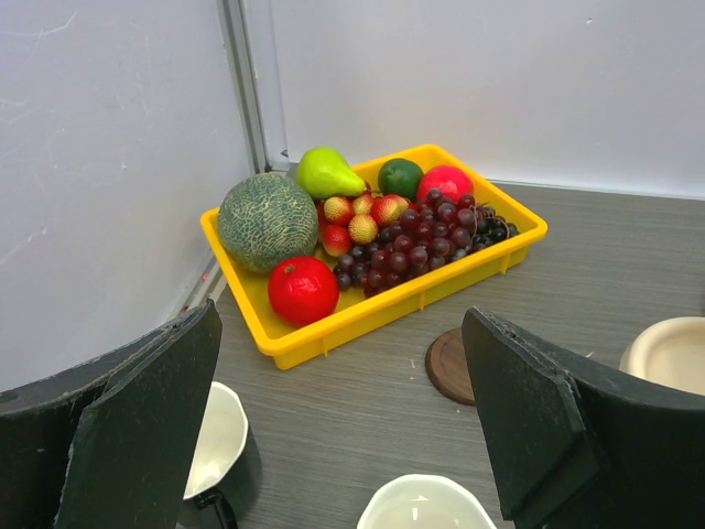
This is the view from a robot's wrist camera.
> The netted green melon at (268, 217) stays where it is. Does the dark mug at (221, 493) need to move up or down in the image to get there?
Up
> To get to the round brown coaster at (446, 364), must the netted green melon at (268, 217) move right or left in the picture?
Right
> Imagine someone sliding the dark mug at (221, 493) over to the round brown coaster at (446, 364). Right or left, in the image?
Right
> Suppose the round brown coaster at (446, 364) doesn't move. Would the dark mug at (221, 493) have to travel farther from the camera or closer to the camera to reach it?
Farther
